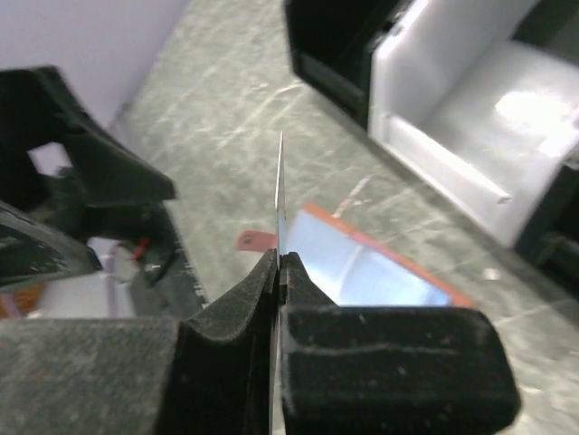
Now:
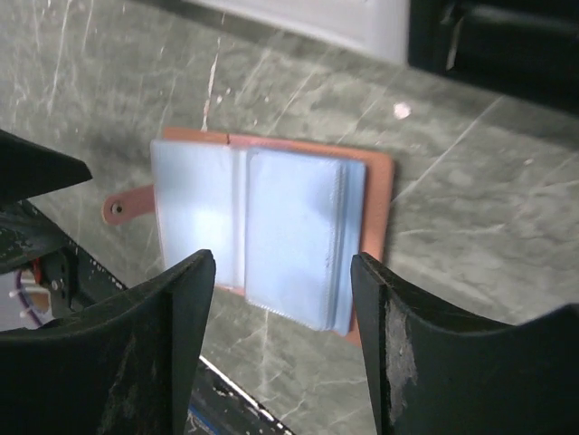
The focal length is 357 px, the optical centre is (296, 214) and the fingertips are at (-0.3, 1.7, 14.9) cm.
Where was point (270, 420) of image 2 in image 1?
out of view
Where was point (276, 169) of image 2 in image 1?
[380, 268]
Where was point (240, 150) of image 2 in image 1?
[358, 244]
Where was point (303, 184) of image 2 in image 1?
[395, 288]
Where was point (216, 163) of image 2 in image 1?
[336, 244]
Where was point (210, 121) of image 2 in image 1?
[344, 213]
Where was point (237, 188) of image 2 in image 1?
[343, 267]
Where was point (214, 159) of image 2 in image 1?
[336, 240]
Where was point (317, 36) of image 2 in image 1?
[450, 199]
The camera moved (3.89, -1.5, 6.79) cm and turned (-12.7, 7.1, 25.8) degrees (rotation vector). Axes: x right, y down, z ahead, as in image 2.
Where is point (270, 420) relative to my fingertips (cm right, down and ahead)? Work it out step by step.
Same point in image 1: out of view, so can't triangulate
Depth ≈ 25.7 cm
Right of the camera ≈ -1.8 cm
Down from the camera ≈ 15.0 cm
Offset = (right, down, depth) - fingertips = (-1.8, 15.0, 25.7) - (-0.3, 1.7, 14.9) = (-1.5, 13.3, 10.8) cm
Between the fingers? no
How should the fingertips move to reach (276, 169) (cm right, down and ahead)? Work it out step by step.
Same point in image 1: (380, 268)
Lens distortion: small
Without the rotation = (380, 268) rotated by (12.7, -7.1, -25.8) degrees = (333, 159)
Shift in x = 333 - 276 = 57 px
Pixels from centre = 333 - 296 = 37 px
Depth = (focal length * move right - pixels from centre * move ahead) / shift = (357 * 3.89 - 37 * 6.79) / 57 = (1388.73 - 251.23) / 57 = 1137.5 / 57 = 20.0 cm
Right of the camera = (x - centre x) * depth / focal length = (276 - 296) * 20.0 / 357 = -1.1 cm
Down from the camera = (y - centre y) * depth / focal length = (169 - 214) * 20.0 / 357 = -2.5 cm
Offset = (right, down, depth) - fingertips = (-1.1, -2.5, 20.0) - (-0.3, 1.7, 14.9) = (-0.8, -4.2, 5.1) cm
Between the fingers? no
